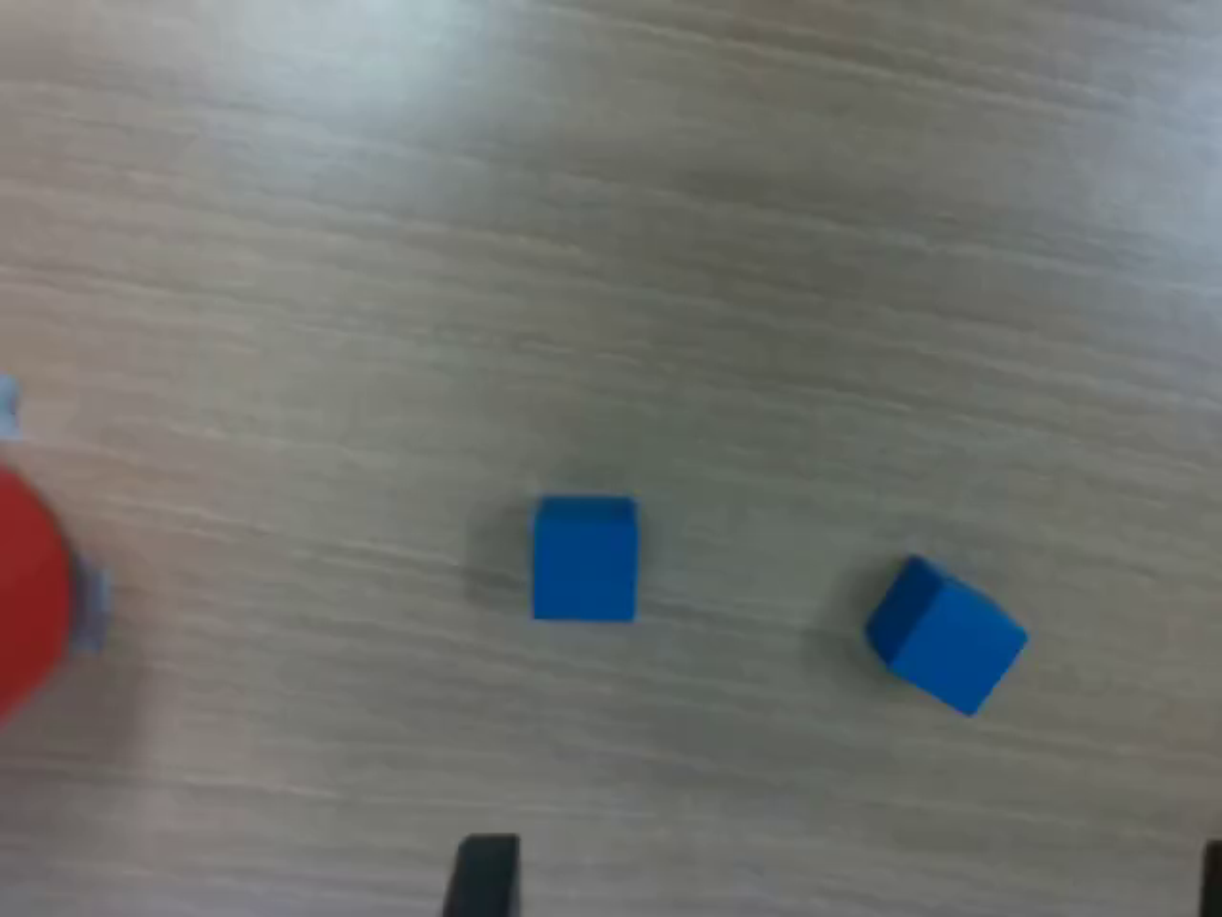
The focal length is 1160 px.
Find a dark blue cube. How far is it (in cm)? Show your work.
Location: (940, 635)
Edge pixels: (884, 600), (1002, 674)
Apparent size = √((1002 − 884)² + (674 − 600)²) = 139 px
Real size ≈ 3.4 cm
Depth = focal length × real size ÷ apparent size = 1160 × 3.4 ÷ 139 = 28.4 cm
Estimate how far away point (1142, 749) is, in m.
0.318
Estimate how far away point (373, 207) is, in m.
0.288
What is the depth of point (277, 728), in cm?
31.7
